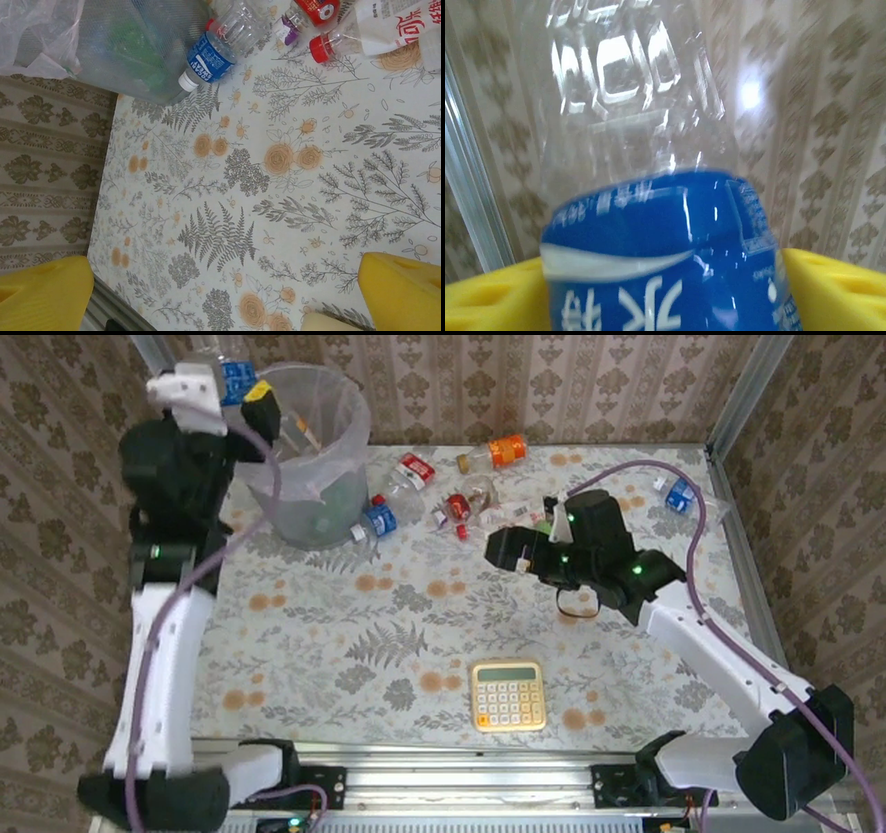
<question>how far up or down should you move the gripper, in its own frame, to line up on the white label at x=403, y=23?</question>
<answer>Offset is 8.6 centimetres up.</answer>
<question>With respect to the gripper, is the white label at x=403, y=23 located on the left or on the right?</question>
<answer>Right, I think.</answer>
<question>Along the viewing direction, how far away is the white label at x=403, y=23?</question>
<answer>Roughly 25.1 centimetres from the viewpoint.</answer>
